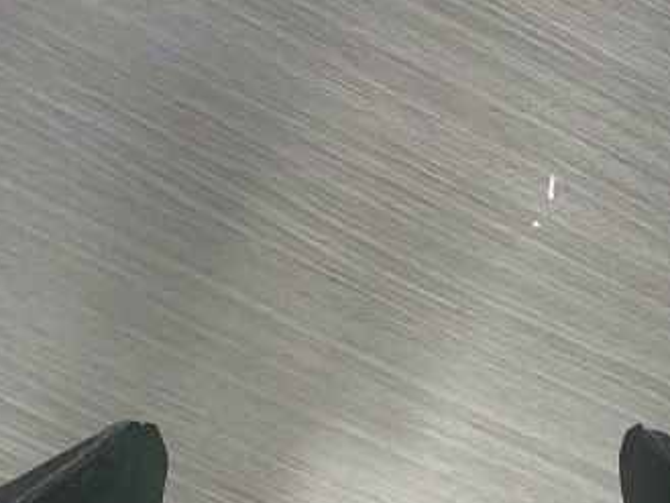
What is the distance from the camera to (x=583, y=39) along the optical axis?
0.353 m

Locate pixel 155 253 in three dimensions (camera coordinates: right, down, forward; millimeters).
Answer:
(-72, 2, 335)

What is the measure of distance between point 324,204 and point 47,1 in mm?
137

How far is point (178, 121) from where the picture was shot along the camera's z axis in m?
0.342

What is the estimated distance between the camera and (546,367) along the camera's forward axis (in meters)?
0.337

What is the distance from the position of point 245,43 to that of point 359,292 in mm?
113

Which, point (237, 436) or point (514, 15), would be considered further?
point (514, 15)

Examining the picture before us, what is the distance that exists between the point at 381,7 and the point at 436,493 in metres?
0.207

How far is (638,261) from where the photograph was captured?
34.3 cm

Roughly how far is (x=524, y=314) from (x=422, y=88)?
0.346 feet

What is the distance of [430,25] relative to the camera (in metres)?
0.350

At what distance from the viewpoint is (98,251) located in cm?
33.5

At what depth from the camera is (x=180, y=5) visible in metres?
0.347

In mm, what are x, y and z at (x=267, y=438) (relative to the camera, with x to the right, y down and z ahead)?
(-28, 78, 329)

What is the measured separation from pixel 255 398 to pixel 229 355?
0.068ft

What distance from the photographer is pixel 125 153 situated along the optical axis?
0.339 meters

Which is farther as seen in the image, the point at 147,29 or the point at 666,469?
the point at 147,29

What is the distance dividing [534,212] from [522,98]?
0.162 ft

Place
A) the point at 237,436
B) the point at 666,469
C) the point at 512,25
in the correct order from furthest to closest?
the point at 512,25
the point at 237,436
the point at 666,469

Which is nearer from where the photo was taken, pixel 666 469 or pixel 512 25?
pixel 666 469

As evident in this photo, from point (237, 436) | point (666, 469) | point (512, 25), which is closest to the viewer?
point (666, 469)

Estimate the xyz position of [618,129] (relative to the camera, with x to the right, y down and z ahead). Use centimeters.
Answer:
(12.5, -5.4, 34.9)

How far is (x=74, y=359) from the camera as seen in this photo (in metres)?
0.330
